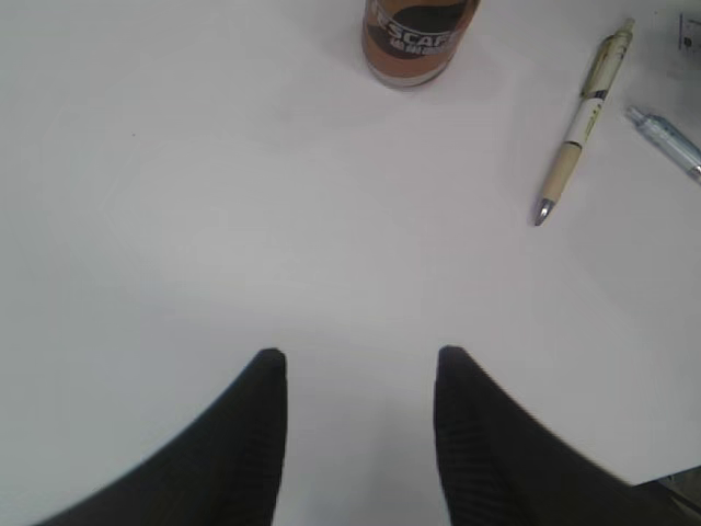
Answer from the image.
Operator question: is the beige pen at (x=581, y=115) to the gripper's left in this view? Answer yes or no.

No

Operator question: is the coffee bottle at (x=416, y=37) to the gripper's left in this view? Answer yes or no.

No

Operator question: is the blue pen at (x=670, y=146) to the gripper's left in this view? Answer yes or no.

No

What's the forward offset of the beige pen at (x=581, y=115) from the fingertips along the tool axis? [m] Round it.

0.24 meters.

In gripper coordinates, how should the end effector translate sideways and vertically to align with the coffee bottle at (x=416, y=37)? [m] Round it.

Go 0.03 meters to the right and 0.07 meters up.

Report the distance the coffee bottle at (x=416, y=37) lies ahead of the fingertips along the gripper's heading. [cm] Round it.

Still 19 centimeters.

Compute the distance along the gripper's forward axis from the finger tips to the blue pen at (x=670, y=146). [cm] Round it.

24 centimeters more.

